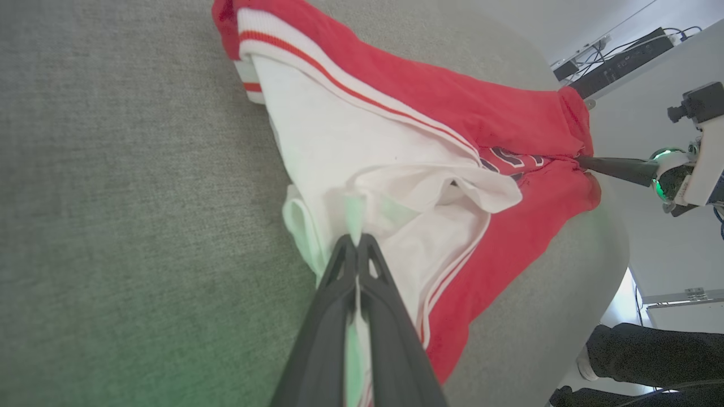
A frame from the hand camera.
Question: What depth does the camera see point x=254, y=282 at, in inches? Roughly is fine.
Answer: 4 in

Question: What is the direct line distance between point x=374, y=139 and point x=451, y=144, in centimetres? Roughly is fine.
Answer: 7 cm

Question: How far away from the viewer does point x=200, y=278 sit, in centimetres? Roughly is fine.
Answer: 10 cm

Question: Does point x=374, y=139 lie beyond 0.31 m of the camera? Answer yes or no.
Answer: no

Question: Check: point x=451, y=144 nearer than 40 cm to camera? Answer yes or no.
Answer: yes

